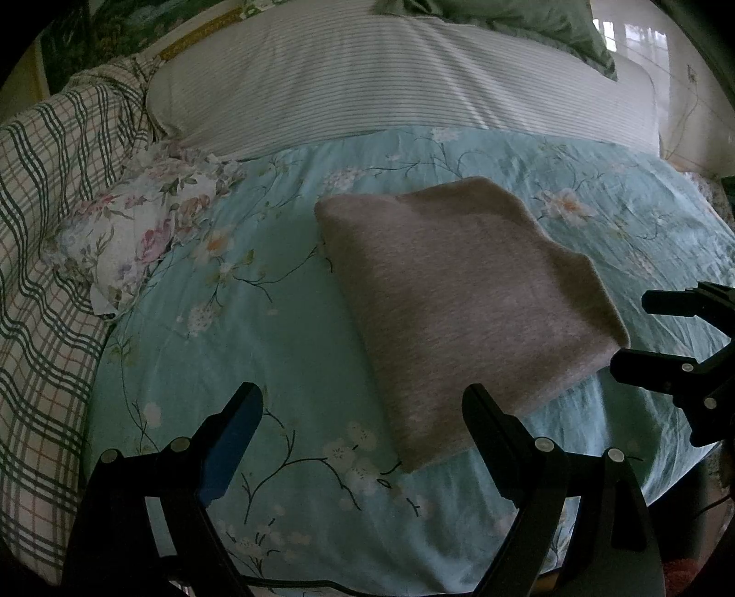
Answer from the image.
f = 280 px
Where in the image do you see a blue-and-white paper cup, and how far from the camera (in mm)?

not in this picture

Now find how far the spot at pixel (429, 322) is from the folded grey garment near (464, 299).

38 millimetres

Say which is nearer to the lens: the spot at pixel (322, 406) or the floral sheet near (257, 331).

the spot at pixel (322, 406)

